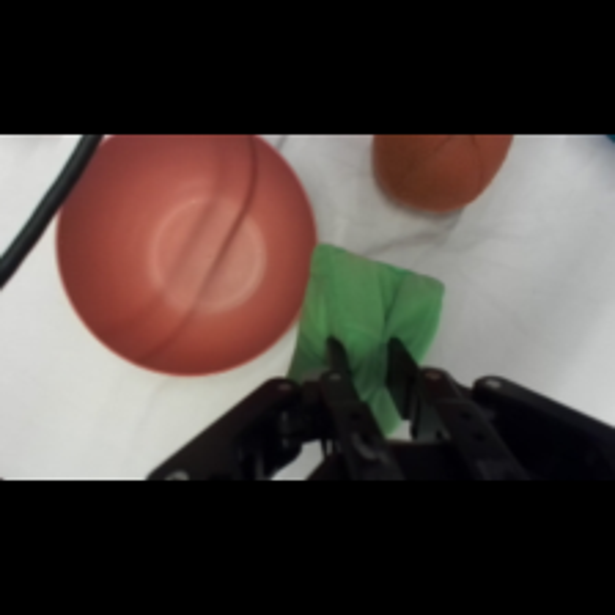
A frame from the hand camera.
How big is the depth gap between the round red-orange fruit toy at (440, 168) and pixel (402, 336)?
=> about 2.4 inches
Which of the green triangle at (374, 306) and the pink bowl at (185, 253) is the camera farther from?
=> the pink bowl
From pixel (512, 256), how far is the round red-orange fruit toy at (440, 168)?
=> about 4.7 inches
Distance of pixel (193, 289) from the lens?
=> about 11.1 inches
